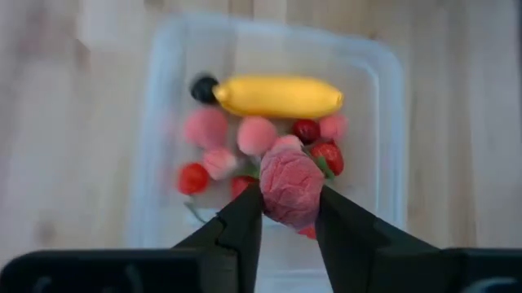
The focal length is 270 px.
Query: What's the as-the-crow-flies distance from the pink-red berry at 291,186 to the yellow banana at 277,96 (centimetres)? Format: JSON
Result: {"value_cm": 12.2}
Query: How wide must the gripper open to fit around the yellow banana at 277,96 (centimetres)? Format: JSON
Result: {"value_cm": 3.1}
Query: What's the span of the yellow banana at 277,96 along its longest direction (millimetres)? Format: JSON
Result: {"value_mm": 101}
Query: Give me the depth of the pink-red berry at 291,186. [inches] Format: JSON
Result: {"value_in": 3.7}
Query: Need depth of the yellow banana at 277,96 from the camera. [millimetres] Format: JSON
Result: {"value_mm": 203}
